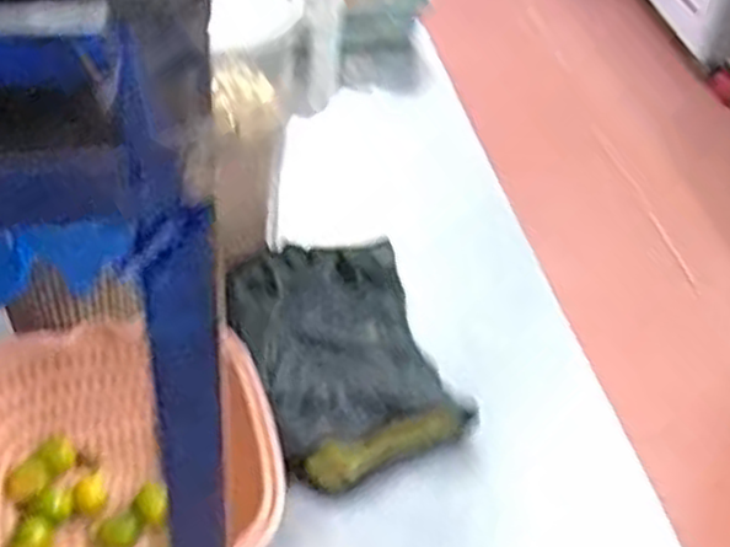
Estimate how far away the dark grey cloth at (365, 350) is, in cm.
76.7
